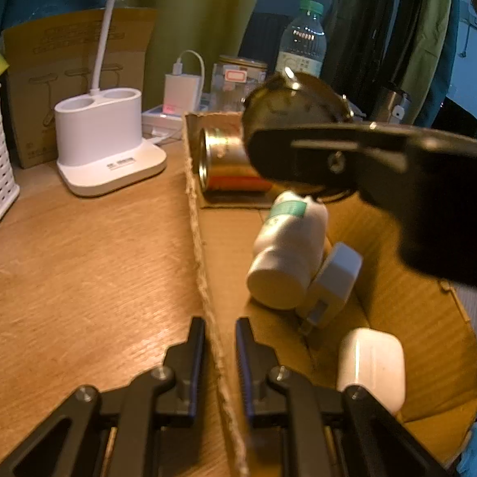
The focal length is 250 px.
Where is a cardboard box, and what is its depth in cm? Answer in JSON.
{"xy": [407, 304], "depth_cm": 11.8}
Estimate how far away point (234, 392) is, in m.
0.12
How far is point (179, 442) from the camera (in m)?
0.10
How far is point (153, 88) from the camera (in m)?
0.32
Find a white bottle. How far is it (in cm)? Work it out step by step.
Position in the image: (288, 249)
Opposite edges: (257, 236), (319, 266)
Size in pixels = √((319 − 257)² + (266 − 236)²) = 69 px
Physical size ≈ 3.9 cm
Distance = focal length × physical size / size in pixels = 250 × 3.9 / 69 = 14.1 cm
